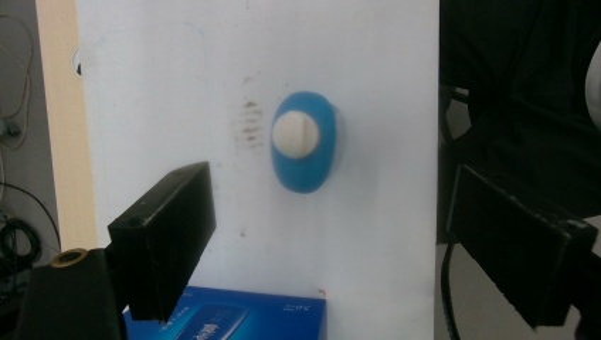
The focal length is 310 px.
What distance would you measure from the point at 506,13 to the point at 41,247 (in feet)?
5.896

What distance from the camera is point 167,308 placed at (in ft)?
0.252

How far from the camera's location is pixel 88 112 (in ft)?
1.526

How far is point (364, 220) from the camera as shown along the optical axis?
40.3 cm

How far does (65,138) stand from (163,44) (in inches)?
9.36

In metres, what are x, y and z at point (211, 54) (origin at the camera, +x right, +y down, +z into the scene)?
(-0.122, -0.159, 0.419)

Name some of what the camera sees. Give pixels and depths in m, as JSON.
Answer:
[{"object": "bottle", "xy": [305, 142], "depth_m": 0.213}]

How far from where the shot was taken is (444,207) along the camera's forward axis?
20.09 inches

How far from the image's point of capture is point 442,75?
0.509 meters

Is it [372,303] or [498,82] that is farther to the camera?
[498,82]

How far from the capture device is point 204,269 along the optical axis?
0.454 meters

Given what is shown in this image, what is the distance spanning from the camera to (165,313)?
0.247 feet

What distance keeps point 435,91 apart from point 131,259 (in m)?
0.383

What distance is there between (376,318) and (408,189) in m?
0.180

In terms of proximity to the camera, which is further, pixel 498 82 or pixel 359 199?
pixel 498 82

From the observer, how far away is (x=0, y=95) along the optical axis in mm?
1295

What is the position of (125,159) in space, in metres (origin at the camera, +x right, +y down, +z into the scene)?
(-0.264, -0.017, 0.461)

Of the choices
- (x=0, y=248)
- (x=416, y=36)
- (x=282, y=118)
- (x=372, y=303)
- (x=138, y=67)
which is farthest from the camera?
(x=0, y=248)
